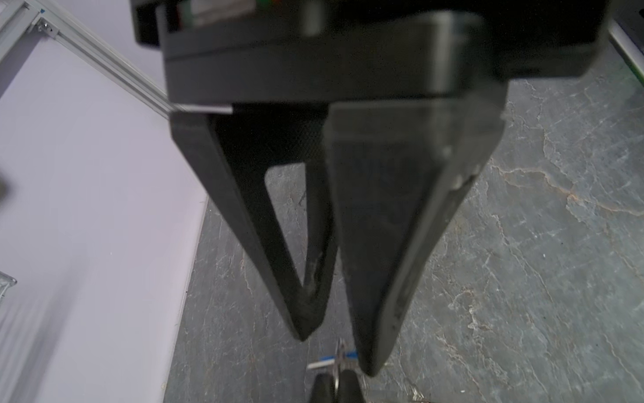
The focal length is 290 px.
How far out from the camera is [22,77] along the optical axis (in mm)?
514

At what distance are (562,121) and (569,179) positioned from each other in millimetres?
67

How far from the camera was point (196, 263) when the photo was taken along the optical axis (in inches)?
23.81

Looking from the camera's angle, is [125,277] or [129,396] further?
[125,277]

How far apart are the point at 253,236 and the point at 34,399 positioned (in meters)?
0.55

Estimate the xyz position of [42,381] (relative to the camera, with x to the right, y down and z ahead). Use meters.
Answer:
(-0.397, 0.240, 0.414)

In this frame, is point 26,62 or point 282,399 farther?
point 26,62

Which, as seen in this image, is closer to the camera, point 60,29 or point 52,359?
point 52,359

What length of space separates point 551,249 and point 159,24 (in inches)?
12.88

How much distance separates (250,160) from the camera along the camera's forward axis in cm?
8.4

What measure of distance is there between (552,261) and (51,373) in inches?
25.67

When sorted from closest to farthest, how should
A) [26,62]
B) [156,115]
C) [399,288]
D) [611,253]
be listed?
[399,288] < [611,253] < [26,62] < [156,115]

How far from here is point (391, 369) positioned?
300mm

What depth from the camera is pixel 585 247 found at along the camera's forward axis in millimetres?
253

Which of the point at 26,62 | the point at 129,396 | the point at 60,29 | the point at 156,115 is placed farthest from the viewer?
the point at 156,115

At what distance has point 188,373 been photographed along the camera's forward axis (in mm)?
478

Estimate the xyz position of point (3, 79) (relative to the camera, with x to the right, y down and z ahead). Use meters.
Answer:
(-0.501, -0.177, 0.492)

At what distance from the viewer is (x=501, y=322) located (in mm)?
263

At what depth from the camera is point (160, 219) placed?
0.63 m

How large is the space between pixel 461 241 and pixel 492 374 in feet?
0.40

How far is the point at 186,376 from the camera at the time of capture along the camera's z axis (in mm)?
479

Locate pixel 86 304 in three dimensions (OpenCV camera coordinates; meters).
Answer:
(-0.386, 0.160, 0.484)

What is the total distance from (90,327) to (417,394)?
51.1cm
